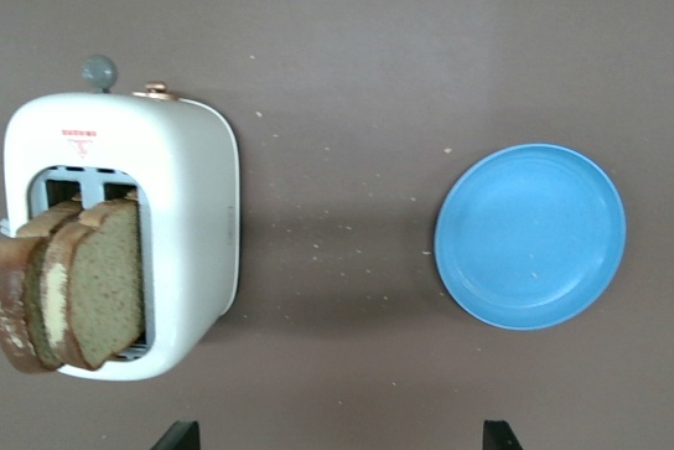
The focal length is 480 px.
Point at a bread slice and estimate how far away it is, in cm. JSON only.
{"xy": [92, 284], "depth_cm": 31.2}
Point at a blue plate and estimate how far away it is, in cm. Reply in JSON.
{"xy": [530, 228], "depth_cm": 51.4}
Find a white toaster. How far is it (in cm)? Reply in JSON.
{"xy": [98, 145], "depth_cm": 33.4}
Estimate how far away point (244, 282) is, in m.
0.53
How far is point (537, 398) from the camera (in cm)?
57.2
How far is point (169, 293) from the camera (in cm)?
36.5
